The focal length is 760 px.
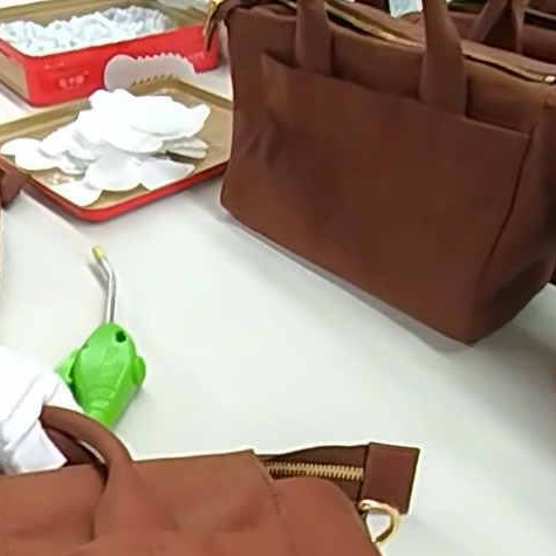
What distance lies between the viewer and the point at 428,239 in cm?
50.8

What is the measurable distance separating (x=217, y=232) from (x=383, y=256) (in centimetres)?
14.2

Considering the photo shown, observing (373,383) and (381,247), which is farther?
(381,247)

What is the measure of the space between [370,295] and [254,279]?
0.280 ft

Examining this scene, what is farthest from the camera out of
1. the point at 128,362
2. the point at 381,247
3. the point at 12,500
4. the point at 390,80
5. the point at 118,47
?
the point at 118,47

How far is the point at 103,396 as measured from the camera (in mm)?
425

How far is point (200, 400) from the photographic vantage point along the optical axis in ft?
1.508

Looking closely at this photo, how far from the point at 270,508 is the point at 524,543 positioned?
0.147 metres

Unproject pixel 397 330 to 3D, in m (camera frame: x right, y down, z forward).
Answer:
(0.079, 0.035, 0.510)

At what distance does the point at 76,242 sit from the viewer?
584mm

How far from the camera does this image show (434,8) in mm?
458

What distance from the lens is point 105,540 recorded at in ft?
0.909

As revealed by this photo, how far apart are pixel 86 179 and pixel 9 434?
354 millimetres

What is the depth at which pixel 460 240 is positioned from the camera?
48.9cm

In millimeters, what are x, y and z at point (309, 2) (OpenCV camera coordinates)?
(21, -184, 512)

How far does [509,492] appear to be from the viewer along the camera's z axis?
406 millimetres

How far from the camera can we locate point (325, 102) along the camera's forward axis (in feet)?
1.738

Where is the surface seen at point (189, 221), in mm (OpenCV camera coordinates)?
(-73, -46, 618)

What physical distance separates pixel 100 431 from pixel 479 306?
260 mm

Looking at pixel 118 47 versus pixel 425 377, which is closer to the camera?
pixel 425 377

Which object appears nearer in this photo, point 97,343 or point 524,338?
point 97,343

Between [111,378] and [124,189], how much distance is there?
246 mm

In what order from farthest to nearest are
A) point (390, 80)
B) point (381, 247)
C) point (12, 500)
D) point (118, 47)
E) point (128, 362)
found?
point (118, 47) > point (381, 247) > point (390, 80) > point (128, 362) > point (12, 500)
